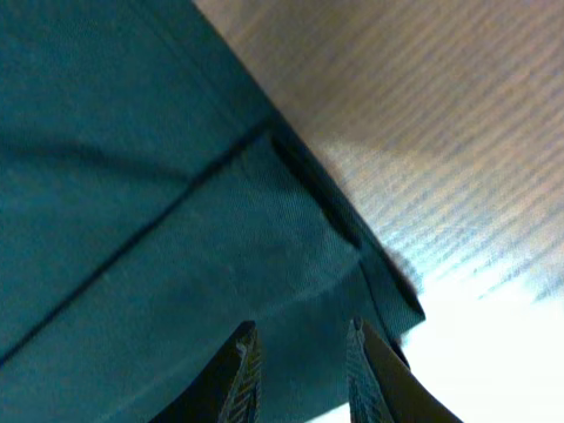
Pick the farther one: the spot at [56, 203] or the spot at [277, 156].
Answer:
The spot at [56, 203] is more distant.
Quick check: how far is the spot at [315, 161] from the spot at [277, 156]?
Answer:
My estimate is 1.6 centimeters.
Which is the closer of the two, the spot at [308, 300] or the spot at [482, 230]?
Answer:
The spot at [482, 230] sits closer.
